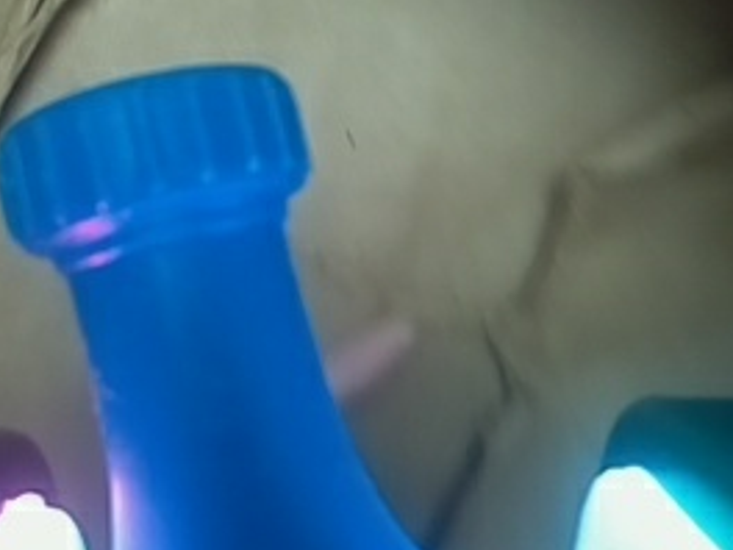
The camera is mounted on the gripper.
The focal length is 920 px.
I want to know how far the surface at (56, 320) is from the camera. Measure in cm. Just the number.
15.2
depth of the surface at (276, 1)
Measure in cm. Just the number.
15.2
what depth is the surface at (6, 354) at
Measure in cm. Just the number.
15.1
